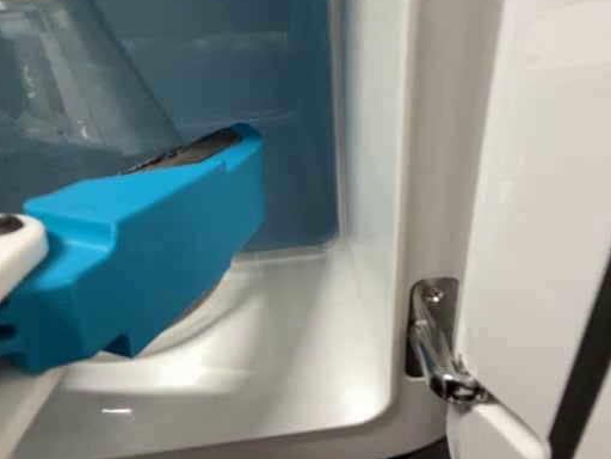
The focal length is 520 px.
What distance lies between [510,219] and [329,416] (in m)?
0.087

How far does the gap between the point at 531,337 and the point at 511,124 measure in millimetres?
40

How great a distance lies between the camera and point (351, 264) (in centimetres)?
18.5

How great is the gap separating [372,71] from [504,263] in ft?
0.167

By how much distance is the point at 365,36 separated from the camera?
118 mm

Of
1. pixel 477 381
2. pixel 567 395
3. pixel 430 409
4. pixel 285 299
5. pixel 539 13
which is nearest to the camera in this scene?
pixel 539 13

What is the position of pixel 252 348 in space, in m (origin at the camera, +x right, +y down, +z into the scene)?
(-0.018, 0.039, 0.175)

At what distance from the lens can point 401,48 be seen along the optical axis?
3.56 inches

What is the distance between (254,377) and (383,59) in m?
0.106

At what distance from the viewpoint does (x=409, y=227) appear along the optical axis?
0.366 feet

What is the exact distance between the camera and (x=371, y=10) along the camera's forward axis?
109 mm

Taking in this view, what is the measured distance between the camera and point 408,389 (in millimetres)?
143

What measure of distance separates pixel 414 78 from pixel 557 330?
5.1 cm

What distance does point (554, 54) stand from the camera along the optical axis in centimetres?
7.3

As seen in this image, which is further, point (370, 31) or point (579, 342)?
point (370, 31)

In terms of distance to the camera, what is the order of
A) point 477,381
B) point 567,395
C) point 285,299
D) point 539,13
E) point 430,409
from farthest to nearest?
point 285,299
point 430,409
point 477,381
point 567,395
point 539,13

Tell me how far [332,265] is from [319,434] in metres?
0.065

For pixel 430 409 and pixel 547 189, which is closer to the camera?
pixel 547 189

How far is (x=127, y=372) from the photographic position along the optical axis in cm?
17.1

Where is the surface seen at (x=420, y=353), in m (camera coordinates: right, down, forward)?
(0.028, 0.030, 0.127)

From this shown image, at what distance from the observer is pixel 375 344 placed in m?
0.151

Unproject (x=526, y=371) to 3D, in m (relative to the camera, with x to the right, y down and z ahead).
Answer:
(0.043, 0.027, 0.101)
